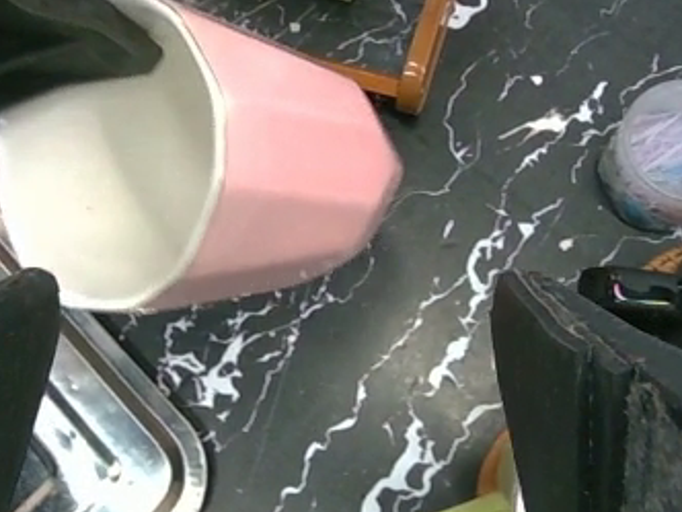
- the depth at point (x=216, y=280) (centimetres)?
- 20.3 cm
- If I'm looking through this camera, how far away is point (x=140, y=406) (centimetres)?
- 40.7 cm
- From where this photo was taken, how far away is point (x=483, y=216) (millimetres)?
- 418 mm
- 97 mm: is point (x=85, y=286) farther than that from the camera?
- yes
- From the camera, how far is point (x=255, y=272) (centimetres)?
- 21.5 cm
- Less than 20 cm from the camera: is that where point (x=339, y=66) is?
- no
